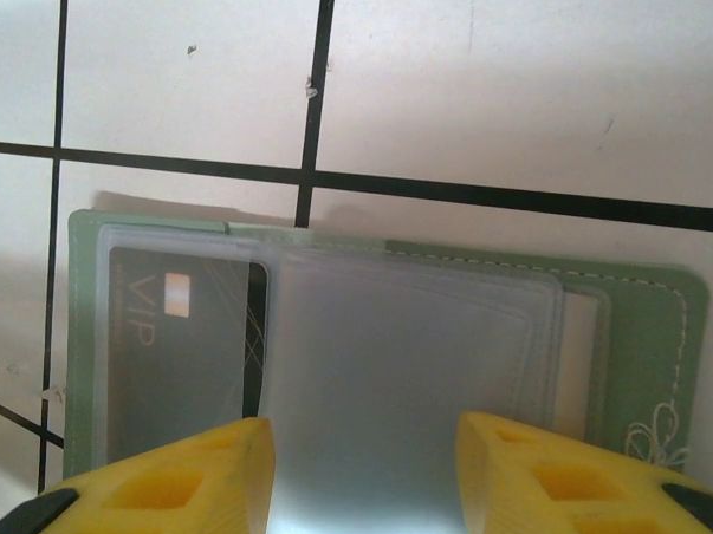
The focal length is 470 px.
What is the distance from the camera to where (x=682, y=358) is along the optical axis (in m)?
0.080

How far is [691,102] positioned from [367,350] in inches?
2.93

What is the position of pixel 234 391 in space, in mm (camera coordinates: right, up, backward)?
(-32, -32, -121)

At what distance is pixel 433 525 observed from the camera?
0.100 m

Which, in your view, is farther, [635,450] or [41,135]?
[41,135]

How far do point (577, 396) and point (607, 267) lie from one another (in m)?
0.024

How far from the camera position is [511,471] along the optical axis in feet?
0.218

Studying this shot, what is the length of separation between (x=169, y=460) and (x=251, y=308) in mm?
49

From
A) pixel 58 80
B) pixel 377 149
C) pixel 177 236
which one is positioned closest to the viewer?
pixel 377 149

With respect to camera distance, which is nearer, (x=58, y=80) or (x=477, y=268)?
(x=477, y=268)

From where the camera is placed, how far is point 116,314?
0.138 metres

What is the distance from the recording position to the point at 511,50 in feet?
0.296

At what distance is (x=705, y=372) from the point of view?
0.079m

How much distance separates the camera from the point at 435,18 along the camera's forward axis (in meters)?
0.097

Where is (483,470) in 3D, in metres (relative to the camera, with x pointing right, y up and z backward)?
(0.021, -0.034, -0.076)

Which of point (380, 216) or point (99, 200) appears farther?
point (99, 200)

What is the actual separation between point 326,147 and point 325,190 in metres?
0.010

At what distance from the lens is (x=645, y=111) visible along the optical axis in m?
0.081

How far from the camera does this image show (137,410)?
0.453 ft

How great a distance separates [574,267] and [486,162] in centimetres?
2.6

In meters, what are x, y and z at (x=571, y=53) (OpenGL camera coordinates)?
(0.040, 0.039, -0.086)

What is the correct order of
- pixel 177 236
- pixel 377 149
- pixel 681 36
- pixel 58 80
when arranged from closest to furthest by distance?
pixel 681 36, pixel 377 149, pixel 177 236, pixel 58 80
